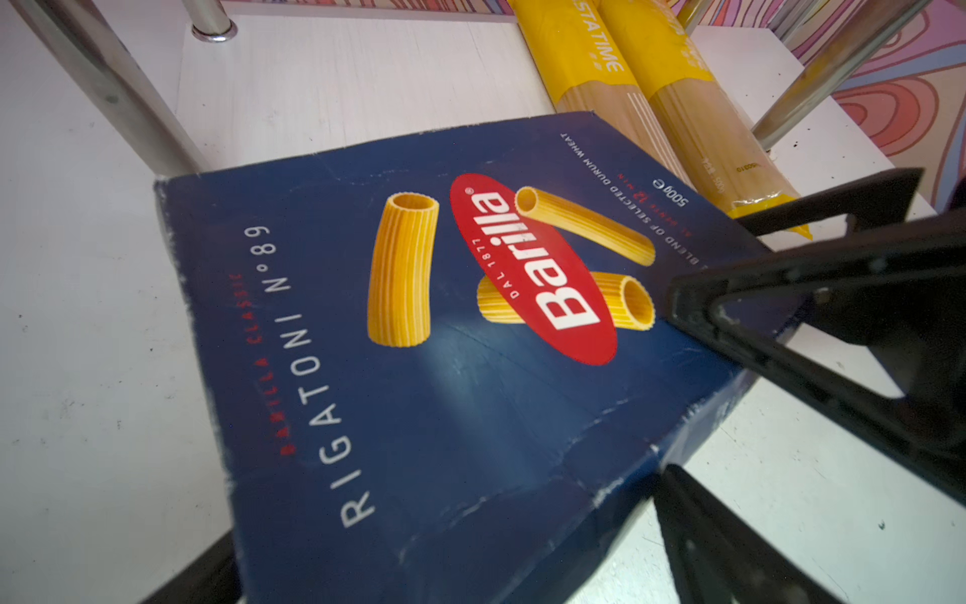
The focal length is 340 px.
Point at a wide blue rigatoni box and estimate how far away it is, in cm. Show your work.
Position in the image: (454, 380)
Edge pixels: (215, 417), (679, 332)
Span in pixels = sqrt((679 - 215)^2 + (417 - 332)^2) = 472 px
Actual span: about 12.9 cm
Distance = focal length * actual span / span in pixels = 340 * 12.9 / 472 = 9.3 cm
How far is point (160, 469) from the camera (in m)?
0.201
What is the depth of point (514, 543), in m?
0.071
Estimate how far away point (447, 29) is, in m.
0.321
